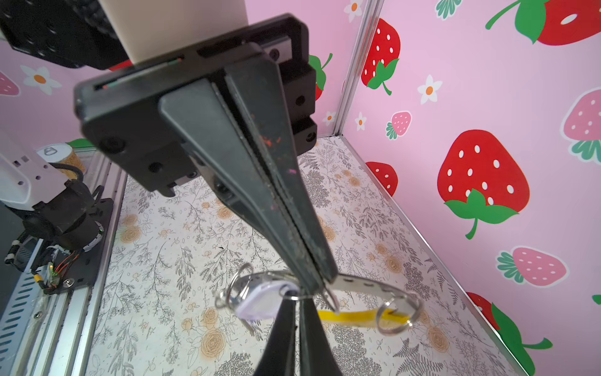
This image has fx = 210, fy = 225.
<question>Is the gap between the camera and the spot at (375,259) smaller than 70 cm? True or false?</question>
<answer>true</answer>
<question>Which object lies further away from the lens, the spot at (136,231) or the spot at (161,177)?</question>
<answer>the spot at (136,231)</answer>
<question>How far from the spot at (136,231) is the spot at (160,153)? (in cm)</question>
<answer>approximately 50.7 cm</answer>
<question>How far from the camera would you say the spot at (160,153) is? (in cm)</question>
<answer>approximately 9.4 cm</answer>
